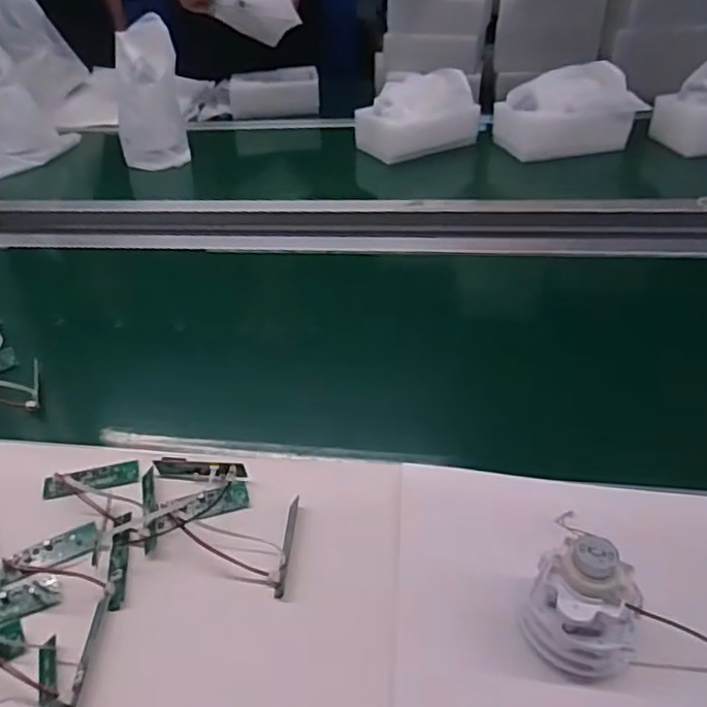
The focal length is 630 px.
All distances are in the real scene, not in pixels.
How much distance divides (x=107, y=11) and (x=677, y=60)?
164.0cm

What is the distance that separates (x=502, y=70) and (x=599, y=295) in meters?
0.622

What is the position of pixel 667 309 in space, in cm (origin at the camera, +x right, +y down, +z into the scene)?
(71.4, -10.6, 152.8)

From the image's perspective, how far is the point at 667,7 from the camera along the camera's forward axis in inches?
49.51

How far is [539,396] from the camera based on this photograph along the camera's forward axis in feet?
6.278

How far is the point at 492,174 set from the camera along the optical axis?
4.111ft

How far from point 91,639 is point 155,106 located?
99.6 centimetres

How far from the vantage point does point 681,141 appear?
3.725 ft

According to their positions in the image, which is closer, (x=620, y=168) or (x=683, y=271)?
(x=620, y=168)

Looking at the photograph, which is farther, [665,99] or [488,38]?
[488,38]

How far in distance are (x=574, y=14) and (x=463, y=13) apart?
21.6 cm

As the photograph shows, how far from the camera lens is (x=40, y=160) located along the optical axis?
3.995 ft

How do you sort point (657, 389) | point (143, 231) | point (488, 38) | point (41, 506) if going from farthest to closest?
point (657, 389)
point (488, 38)
point (143, 231)
point (41, 506)

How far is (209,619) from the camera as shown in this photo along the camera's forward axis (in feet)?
1.455

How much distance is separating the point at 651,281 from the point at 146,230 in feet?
3.785

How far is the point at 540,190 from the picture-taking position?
3.961ft

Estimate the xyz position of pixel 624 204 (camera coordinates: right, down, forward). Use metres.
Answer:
(0.427, -0.239, 1.044)

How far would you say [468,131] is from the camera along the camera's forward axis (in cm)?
120.6

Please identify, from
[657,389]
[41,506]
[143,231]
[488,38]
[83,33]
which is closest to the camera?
[41,506]

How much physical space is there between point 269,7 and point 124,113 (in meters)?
0.426

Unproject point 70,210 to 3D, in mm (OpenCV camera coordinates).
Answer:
(-515, -261, 1082)

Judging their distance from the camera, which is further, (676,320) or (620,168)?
(676,320)

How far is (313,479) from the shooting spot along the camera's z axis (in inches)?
21.25
